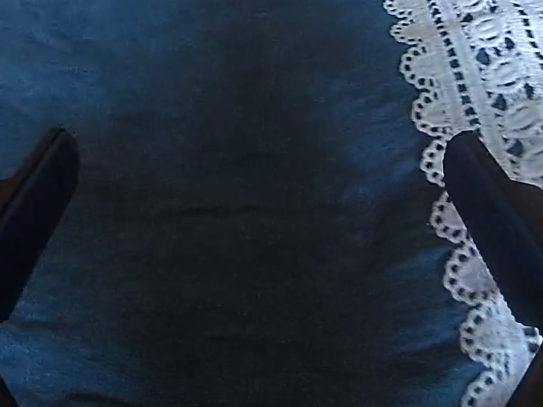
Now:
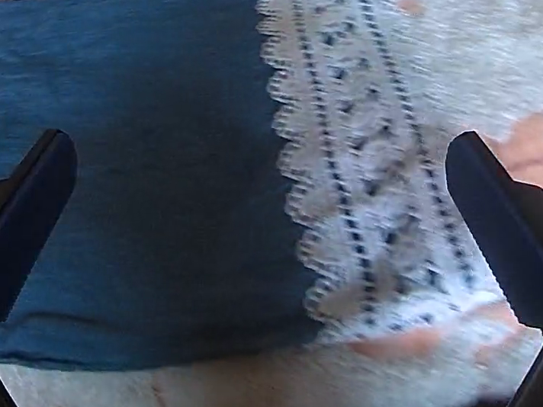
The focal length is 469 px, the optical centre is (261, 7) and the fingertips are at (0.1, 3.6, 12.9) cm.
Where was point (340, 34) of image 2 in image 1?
[498, 51]
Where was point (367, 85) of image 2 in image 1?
[537, 121]
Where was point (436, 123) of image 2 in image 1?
out of view
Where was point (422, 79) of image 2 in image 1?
out of view
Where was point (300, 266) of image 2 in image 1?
[462, 357]
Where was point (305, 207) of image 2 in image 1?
[466, 279]
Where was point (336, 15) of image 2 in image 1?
[492, 27]
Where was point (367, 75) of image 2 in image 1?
[533, 106]
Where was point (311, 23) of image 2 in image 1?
[458, 33]
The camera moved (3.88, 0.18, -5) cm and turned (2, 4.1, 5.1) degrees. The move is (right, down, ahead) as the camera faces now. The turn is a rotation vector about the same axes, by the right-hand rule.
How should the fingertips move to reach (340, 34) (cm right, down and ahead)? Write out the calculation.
In image 1: (498, 51)
Lens distortion: too large to triangulate
Depth ≈ 20.6 cm
Right of the camera = (x − centre x) × depth ÷ focal length = (340 − 261) × 20.6 ÷ 469 = 3.5 cm
Down from the camera = (y − centre y) × depth ÷ focal length = (34 − 7) × 20.6 ÷ 469 = 1.2 cm
Offset = (right, down, depth) − fingertips = (3.5, 1.2, 20.6) − (0.1, 3.6, 12.9) = (3.4, -2.4, 7.7) cm
Would closing now pinch that exact spot? no
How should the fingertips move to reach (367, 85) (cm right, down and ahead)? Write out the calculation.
In image 1: (537, 121)
Lens distortion: too large to triangulate
Depth ≈ 18.1 cm
Right of the camera = (x − centre x) × depth ÷ focal length = (367 − 261) × 18.1 ÷ 469 = 4.1 cm
Down from the camera = (y − centre y) × depth ÷ focal length = (85 − 7) × 18.1 ÷ 469 = 3.0 cm
Offset = (right, down, depth) − fingertips = (4.1, 3.0, 18.1) − (0.1, 3.6, 12.9) = (4.0, -0.6, 5.2) cm
Would closing now pinch that exact spot? no
